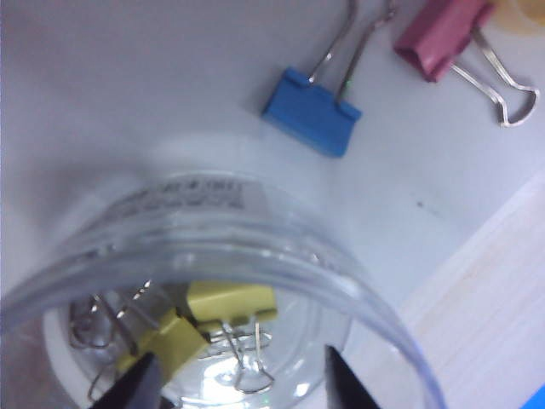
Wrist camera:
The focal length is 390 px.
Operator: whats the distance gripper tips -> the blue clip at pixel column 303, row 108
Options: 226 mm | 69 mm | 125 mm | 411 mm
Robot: 69 mm
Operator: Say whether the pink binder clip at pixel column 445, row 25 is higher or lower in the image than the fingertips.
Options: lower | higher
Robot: higher
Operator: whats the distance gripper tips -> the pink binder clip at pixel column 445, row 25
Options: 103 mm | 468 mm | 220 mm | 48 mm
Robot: 103 mm
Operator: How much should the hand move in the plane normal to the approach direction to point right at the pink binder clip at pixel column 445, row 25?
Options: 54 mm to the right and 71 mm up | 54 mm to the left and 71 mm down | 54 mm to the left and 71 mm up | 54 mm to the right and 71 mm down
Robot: 54 mm to the right and 71 mm up
